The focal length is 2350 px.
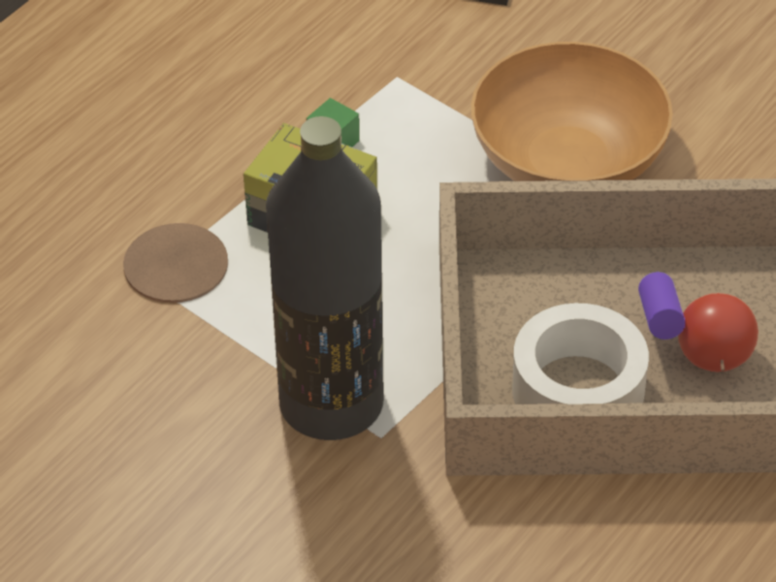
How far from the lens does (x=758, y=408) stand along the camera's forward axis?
1.849m

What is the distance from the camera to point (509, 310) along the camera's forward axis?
6.616 ft

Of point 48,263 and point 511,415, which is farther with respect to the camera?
point 48,263

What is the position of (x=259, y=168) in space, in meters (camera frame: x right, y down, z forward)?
(-0.112, -0.107, 2.045)

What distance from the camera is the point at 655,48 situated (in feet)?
7.363

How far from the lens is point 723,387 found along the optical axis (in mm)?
1958

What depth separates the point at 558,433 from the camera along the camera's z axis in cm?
186.2

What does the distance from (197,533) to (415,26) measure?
2.059 feet

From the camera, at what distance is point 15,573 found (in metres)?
1.841

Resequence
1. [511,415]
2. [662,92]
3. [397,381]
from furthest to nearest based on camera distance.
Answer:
[662,92] > [397,381] > [511,415]

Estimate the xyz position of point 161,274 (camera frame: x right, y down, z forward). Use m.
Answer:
(-0.198, -0.014, 2.046)

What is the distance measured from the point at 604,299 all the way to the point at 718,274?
0.343ft

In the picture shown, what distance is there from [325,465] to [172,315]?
0.694ft

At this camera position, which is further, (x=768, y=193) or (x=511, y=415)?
(x=768, y=193)

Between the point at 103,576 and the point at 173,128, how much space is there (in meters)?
0.504

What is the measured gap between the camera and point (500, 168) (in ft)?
6.823

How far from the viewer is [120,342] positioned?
2000 millimetres

